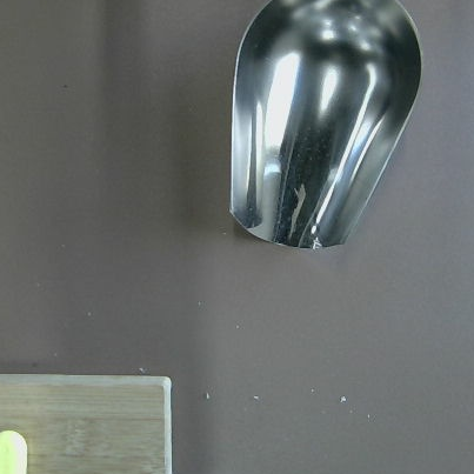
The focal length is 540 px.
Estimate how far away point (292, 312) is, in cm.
32.4
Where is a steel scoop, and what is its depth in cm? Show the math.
Location: (327, 71)
Opposite edges: (236, 73), (414, 95)
Size in the image = √((414 - 236)² + (95 - 73)²) = 179 px
True size ≈ 9.4 cm
Distance from the camera = focal length · true size / size in the image = 540 · 9.4 / 179 = 28.4 cm
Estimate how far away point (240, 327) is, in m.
0.325
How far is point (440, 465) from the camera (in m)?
0.320
